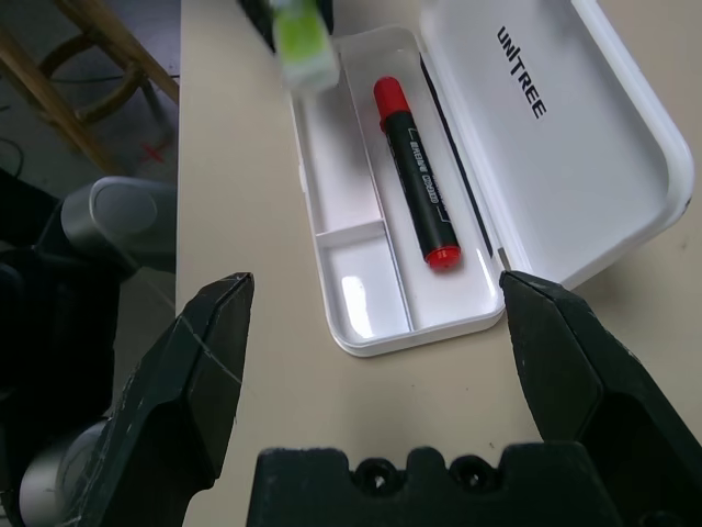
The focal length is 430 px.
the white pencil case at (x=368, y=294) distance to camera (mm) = 216
